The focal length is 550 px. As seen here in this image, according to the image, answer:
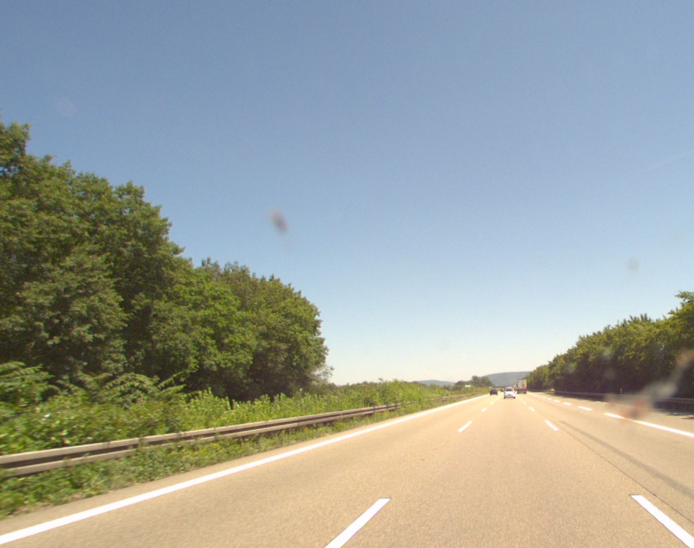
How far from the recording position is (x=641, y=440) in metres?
12.7

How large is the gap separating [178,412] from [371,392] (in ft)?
53.2

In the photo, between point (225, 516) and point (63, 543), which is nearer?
point (63, 543)

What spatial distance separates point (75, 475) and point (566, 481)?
7764 mm

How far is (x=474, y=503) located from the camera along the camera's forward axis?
6456 mm

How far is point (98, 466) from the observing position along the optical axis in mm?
9997

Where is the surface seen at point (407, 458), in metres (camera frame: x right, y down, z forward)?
(1.28, 3.95, 11.69)

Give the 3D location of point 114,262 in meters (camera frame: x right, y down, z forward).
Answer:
(-17.40, -0.35, 51.08)

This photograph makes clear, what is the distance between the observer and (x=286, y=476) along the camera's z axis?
986cm

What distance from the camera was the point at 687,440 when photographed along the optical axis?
40.6 feet

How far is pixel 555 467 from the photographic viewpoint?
29.7 ft

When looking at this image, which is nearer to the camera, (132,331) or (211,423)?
(211,423)

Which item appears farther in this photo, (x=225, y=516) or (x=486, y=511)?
(x=225, y=516)

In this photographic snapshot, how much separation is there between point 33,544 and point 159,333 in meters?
45.6

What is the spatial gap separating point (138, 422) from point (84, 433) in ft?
4.60

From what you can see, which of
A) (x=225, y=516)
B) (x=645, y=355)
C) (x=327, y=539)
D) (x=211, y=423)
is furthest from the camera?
(x=645, y=355)

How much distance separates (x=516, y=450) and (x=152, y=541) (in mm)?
8551

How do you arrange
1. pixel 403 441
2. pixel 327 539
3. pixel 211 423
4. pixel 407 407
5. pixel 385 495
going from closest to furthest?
pixel 327 539 → pixel 385 495 → pixel 211 423 → pixel 403 441 → pixel 407 407

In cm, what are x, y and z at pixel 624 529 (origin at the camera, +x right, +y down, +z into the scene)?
(277, 253, 476)

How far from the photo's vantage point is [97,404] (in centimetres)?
1179

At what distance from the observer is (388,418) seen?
29129mm

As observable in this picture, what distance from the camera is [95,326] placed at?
1749 inches

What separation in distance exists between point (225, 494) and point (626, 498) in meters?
5.82
